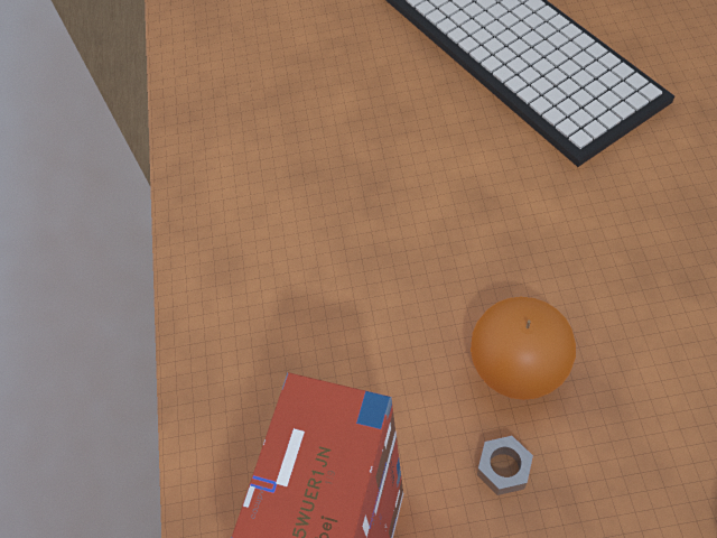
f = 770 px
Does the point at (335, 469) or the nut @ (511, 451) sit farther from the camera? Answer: the nut @ (511, 451)
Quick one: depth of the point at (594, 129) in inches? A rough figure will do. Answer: It's about 30 inches away.
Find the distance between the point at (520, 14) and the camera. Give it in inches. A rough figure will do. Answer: Estimated at 34 inches.
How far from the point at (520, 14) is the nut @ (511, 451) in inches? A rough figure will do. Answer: It comes to 19 inches.
